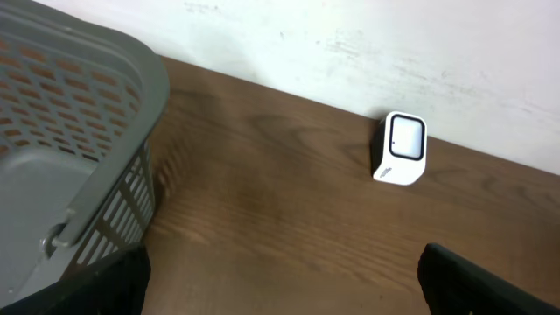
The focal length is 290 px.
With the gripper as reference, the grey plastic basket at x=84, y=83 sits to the left.
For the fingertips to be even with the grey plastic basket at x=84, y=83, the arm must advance 0.25 metres.
